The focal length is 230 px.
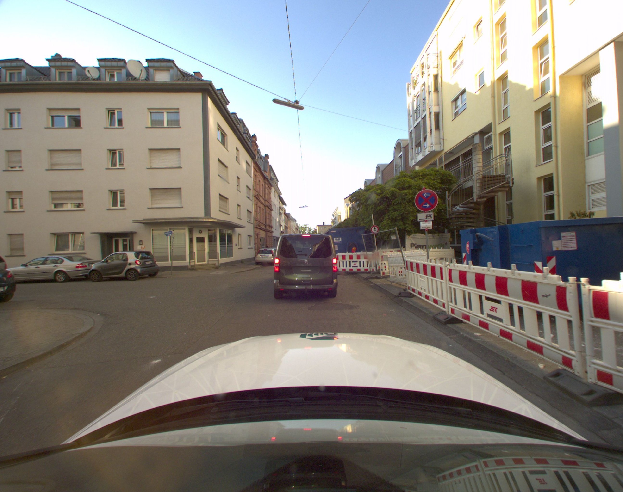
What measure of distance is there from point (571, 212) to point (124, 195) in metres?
25.5

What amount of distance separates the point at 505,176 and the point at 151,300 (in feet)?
47.9

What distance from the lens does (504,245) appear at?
4.58 m

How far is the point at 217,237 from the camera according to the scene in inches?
691

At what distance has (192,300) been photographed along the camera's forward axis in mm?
6941

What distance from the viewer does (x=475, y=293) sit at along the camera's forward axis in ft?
12.3

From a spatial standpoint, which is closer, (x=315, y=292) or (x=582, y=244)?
(x=582, y=244)

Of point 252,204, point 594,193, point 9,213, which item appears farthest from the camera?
point 252,204

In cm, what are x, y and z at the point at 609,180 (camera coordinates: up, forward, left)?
(212, 776, -977)

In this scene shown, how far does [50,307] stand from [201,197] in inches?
406

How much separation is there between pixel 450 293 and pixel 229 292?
6.65m

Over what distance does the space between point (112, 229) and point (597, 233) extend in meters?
21.9

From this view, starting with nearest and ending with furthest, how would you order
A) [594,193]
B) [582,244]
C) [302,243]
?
[582,244]
[302,243]
[594,193]

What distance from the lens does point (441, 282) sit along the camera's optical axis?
467 cm

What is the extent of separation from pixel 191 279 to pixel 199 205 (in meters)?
6.33

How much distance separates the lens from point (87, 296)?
8304 mm

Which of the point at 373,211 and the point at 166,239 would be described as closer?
the point at 373,211

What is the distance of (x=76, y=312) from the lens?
631 cm

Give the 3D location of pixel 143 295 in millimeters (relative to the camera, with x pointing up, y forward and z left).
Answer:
(-1741, 8082, 5977)

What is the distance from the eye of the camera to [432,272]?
499cm

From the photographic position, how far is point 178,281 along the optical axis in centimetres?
1123

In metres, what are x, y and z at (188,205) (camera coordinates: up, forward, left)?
(2.65, 15.96, 8.76)

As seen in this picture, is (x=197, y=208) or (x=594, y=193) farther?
(x=197, y=208)
